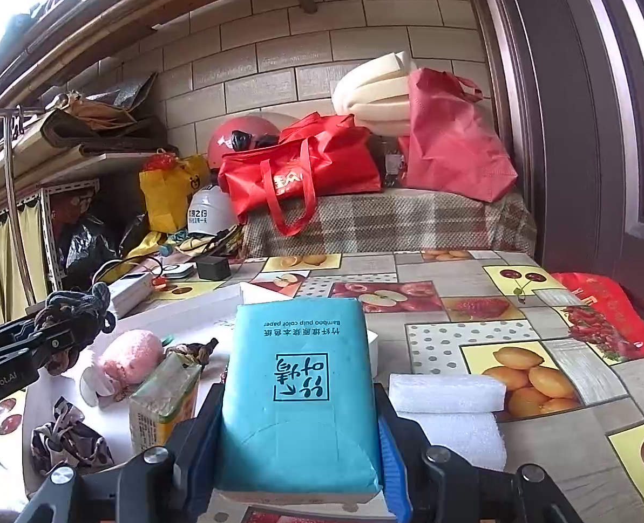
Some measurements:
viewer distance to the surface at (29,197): 862 millimeters.
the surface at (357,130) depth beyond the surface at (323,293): 288 millimeters.
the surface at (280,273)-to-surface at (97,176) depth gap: 432 millimeters.
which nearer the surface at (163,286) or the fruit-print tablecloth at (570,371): The fruit-print tablecloth at (570,371).
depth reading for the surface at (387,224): 787 millimeters.
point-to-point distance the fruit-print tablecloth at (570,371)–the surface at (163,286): 685 millimeters.
